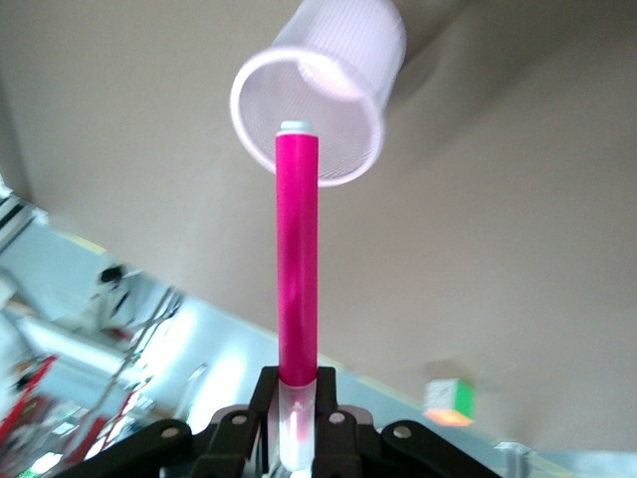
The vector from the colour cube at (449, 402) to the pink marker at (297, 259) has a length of 0.68 m.
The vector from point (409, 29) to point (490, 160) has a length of 0.12 m.
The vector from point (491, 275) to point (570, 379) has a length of 0.30 m.
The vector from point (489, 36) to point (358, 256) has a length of 0.28 m.
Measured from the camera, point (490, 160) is 0.30 m away.
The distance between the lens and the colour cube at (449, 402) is 0.70 m.
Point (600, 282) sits 0.38 m from the camera.
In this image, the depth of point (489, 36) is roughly 0.23 m.
